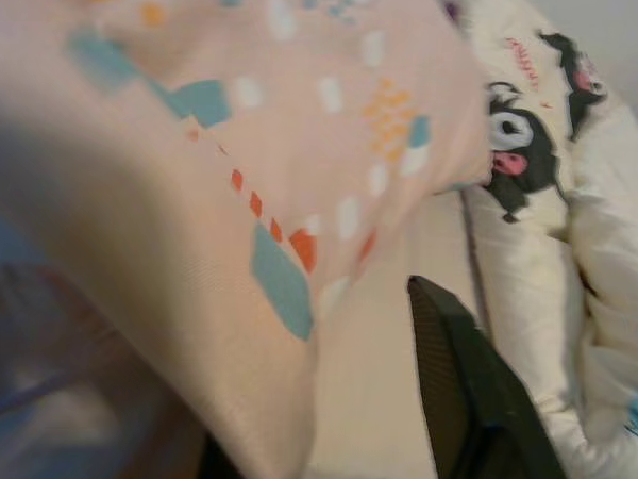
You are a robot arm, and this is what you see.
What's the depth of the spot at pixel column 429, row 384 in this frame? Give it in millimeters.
91
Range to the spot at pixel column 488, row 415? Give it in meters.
0.070
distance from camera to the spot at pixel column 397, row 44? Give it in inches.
11.7
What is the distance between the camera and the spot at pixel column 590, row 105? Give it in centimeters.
81.4
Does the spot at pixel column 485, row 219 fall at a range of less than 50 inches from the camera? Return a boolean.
true
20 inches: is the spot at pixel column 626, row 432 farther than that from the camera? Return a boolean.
false
